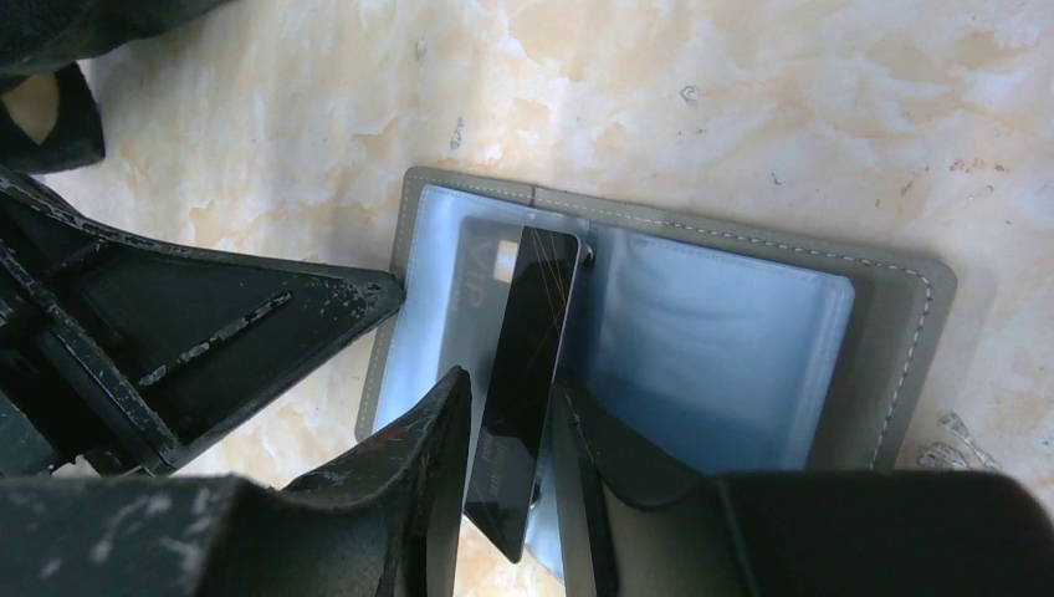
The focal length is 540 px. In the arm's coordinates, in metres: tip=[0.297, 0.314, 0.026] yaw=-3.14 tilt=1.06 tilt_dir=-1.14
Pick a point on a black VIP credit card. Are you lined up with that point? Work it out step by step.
Black VIP credit card: at (543, 270)
Going straight down, the gripper lands at: (514, 376)
Error right in the picture ~ 0.010 m
Error up in the picture ~ 0.028 m
Picture right, in the arm's axes = (cos(yaw), sin(yaw)) = (cos(-3.14), sin(-3.14)) = (-1.000, -0.002)
Picture up, in the arm's axes = (-sin(yaw), cos(yaw)) = (0.002, -1.000)
Move = error right * picture right + error up * picture up = 0.010 * (-1.000, -0.002) + 0.028 * (0.002, -1.000) = (-0.010, -0.028) m
Goal = tip + move = (0.297, 0.314) + (-0.010, -0.028) = (0.287, 0.286) m
Distance to move = sqrt((-0.010)**2 + (-0.028)**2) = 0.030 m
Lined up (within 0.02 m)? 0.030 >= 0.02, so no
